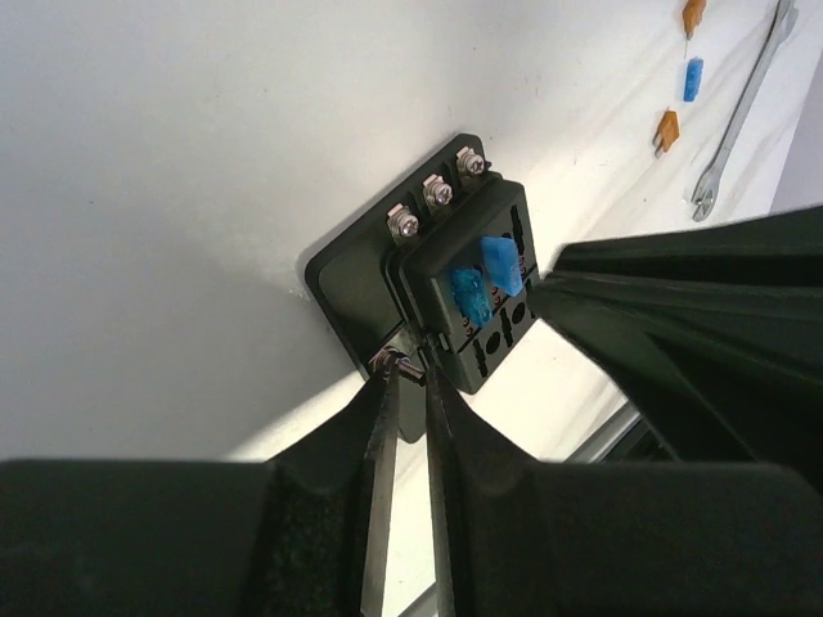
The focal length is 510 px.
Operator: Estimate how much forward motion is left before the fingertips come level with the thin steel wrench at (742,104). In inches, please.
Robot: 9.7
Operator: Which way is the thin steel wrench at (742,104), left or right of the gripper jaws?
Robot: right
